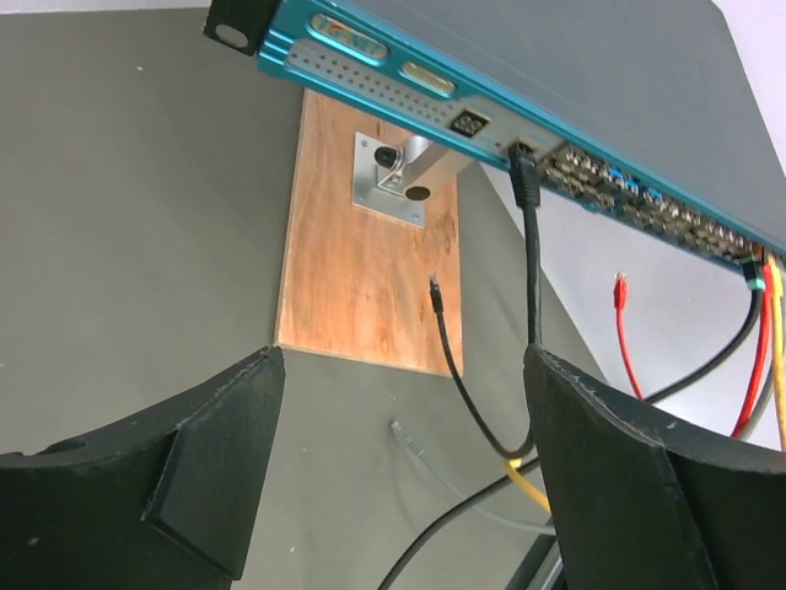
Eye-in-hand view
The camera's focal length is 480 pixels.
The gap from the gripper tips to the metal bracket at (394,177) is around 16 inches.
